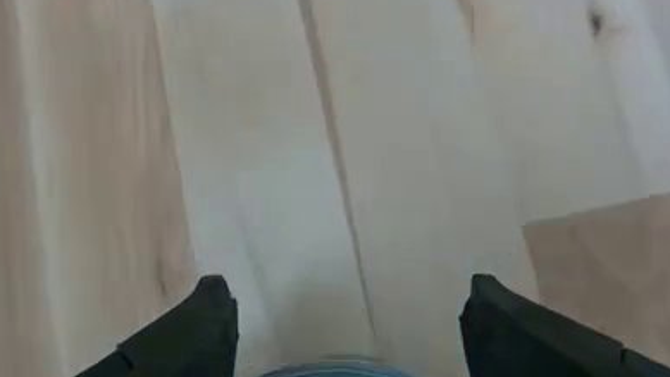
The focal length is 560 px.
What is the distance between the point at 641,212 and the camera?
0.142 m

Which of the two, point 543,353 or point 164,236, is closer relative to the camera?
point 543,353

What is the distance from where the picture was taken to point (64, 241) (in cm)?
14.9

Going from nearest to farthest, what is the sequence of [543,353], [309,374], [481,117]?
[543,353] < [309,374] < [481,117]

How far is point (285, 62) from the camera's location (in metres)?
0.156

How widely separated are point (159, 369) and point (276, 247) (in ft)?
0.260

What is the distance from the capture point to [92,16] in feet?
0.534

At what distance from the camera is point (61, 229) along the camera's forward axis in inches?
5.91

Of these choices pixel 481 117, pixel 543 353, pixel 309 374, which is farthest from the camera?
pixel 481 117

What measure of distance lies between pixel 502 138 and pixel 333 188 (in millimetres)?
46

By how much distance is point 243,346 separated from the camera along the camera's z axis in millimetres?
141

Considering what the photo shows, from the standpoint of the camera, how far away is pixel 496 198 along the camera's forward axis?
14.5 cm

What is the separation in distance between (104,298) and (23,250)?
28 mm

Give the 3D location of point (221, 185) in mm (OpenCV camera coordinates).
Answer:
(-31, -1, 150)

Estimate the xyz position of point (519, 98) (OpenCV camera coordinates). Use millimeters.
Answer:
(48, -23, 150)

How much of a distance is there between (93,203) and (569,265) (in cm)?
12.6

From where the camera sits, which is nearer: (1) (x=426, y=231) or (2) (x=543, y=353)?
(2) (x=543, y=353)

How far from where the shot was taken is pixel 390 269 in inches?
5.63

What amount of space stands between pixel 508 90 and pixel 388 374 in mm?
80

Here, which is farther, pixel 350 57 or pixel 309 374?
pixel 350 57

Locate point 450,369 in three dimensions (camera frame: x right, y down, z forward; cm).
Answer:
(2.8, 4.4, 13.7)

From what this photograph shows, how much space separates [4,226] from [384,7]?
0.124 metres

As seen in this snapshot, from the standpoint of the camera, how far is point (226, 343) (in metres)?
0.091
